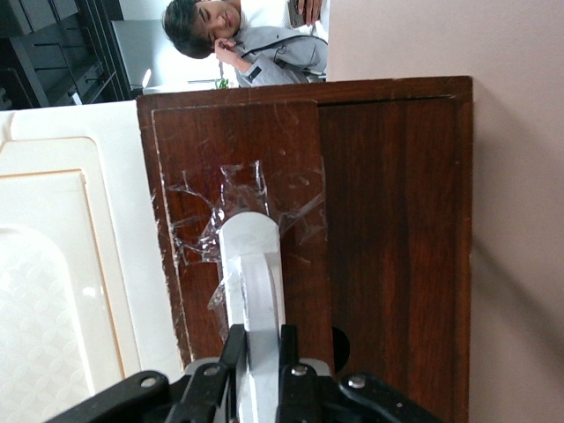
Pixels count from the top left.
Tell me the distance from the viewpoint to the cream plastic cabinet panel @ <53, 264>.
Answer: 0.217 meters.
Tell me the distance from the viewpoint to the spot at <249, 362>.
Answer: 0.142 meters.
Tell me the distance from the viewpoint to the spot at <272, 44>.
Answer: 1.321 meters.
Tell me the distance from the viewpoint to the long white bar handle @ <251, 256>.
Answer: 0.167 meters.
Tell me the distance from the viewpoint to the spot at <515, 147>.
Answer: 0.198 meters.
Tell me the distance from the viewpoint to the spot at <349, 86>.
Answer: 0.211 meters.
